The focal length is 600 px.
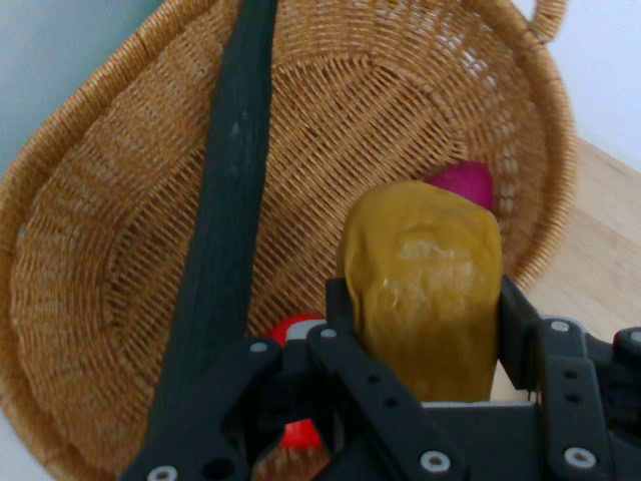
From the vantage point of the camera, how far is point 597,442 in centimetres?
9.7

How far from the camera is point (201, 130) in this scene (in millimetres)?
403

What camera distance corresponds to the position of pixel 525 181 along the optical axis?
37.6 cm

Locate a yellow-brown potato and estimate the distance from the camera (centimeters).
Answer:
(426, 280), 16.4 centimeters

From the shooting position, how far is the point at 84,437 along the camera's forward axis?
347 mm

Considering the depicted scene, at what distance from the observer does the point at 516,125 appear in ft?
1.276

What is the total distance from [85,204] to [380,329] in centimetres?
27.2

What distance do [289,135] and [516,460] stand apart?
0.335 m

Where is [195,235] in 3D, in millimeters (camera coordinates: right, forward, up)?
(-66, 320, 2)

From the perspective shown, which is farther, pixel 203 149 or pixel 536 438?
pixel 203 149

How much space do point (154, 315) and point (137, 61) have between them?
156mm

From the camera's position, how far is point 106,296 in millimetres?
387

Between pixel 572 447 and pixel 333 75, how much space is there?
36.0cm

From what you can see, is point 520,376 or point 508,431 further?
point 520,376

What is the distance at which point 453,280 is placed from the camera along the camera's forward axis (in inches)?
6.50

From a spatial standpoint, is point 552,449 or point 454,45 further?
point 454,45

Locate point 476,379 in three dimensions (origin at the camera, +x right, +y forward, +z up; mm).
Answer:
(43, 168, -39)

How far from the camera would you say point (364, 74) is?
0.423 m
